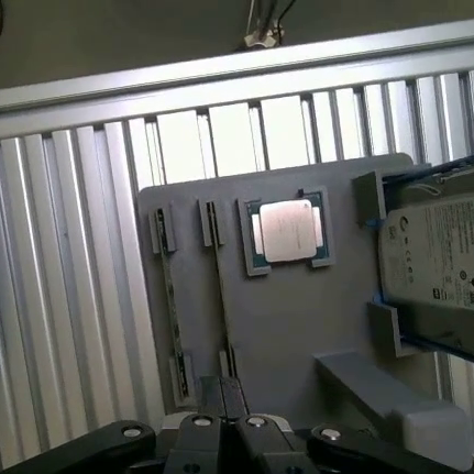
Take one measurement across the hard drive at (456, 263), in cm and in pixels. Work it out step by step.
Actual size ≈ 10.0 cm
Edge pixels: (456, 171), (456, 351)
Size in pixels = 351 − 171 = 180 px
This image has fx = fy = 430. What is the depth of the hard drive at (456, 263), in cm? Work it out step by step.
Depth = focal length × actual size / size in pixels = 430 × 10.0 / 180 = 23.9 cm
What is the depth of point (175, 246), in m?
0.319
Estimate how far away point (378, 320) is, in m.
0.310
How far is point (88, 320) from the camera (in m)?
0.334
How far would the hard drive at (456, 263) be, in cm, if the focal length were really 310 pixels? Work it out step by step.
Depth = focal length × actual size / size in pixels = 310 × 10.0 / 180 = 17.2 cm
